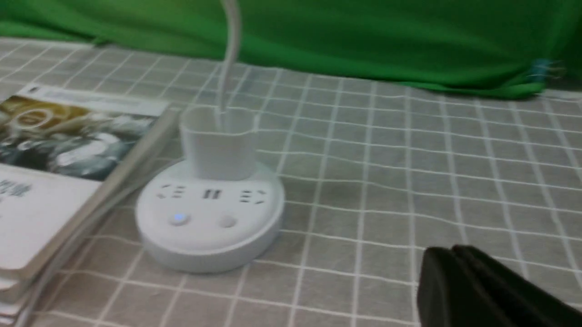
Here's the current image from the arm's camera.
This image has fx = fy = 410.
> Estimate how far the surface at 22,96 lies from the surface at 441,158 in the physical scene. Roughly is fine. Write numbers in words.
Fifty centimetres
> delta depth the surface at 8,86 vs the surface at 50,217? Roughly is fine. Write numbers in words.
Twenty-two centimetres
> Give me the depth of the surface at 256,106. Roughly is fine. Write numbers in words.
Fifty-six centimetres
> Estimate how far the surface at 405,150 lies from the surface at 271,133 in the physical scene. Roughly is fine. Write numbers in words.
Sixteen centimetres
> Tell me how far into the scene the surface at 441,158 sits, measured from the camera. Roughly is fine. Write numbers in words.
Forty-nine centimetres
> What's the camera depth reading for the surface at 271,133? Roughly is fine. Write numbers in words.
Fifty-one centimetres
